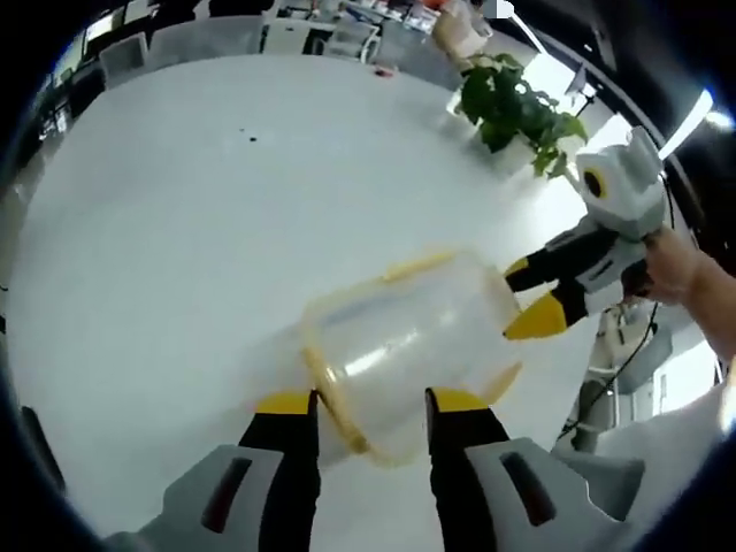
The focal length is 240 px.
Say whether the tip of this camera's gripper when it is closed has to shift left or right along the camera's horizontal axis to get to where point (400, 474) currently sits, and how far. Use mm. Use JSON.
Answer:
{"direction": "right", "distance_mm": 25}

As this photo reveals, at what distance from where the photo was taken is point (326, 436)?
15.4 centimetres

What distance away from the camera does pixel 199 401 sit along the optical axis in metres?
0.128

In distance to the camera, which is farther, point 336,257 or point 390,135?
point 390,135

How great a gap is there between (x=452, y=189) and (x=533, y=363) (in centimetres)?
30.4

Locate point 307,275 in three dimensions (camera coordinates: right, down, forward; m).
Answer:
(-0.059, -0.001, 0.212)

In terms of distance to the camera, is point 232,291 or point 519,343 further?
point 519,343

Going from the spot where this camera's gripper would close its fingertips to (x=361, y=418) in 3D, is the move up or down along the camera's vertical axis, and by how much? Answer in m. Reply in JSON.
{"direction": "down", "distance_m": 0.059}

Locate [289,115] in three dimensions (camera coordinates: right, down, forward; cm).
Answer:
(-14.1, -26.7, 32.4)

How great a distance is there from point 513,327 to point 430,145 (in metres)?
0.416

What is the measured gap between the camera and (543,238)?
0.465 m

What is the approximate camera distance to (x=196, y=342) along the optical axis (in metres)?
0.148

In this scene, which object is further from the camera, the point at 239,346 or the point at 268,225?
the point at 268,225

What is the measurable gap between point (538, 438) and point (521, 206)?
491mm

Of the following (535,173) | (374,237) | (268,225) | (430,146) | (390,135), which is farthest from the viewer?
(535,173)

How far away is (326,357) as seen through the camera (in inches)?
7.09

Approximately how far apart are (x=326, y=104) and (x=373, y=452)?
536mm

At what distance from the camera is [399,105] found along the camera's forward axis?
51.6 cm

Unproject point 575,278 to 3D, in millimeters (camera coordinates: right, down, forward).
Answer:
(151, 2, 137)

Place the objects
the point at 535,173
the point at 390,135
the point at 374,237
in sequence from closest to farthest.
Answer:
1. the point at 374,237
2. the point at 390,135
3. the point at 535,173

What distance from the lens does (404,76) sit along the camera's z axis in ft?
2.499

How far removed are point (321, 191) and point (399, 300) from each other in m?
0.152

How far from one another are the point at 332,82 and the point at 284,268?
0.547 m

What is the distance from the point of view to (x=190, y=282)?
16.5cm

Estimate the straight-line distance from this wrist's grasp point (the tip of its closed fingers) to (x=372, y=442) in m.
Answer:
0.089

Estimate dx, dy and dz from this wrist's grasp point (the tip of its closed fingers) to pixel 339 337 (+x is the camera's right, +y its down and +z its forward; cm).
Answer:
(-2.5, -0.1, 6.8)

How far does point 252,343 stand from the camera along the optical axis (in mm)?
167
